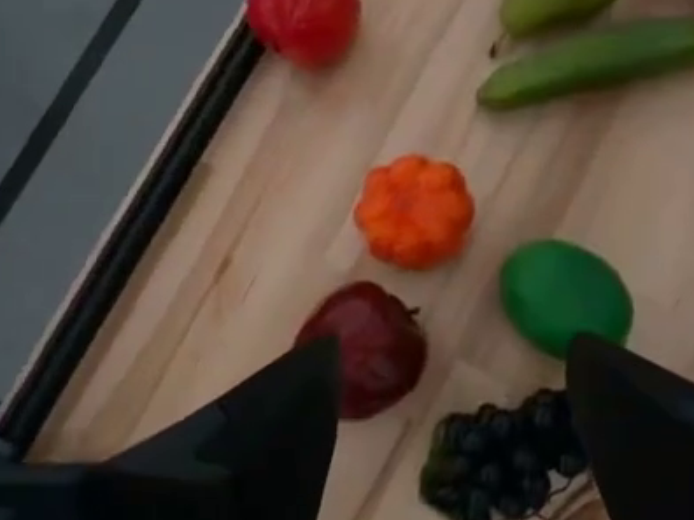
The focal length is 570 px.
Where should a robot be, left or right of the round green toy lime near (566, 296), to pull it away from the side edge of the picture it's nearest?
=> left
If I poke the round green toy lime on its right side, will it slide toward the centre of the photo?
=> yes
